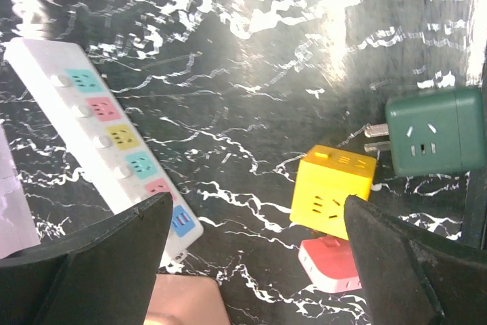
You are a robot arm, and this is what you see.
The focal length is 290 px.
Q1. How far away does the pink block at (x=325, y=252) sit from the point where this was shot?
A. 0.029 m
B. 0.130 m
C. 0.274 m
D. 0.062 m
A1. C. 0.274 m

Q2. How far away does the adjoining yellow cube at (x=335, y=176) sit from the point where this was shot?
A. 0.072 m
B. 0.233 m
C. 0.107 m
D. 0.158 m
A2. B. 0.233 m

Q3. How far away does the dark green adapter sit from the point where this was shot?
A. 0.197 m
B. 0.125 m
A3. A. 0.197 m

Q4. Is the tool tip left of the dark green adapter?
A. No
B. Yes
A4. B. Yes

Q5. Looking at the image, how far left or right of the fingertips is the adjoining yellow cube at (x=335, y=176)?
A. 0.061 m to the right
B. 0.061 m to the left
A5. A. 0.061 m to the right

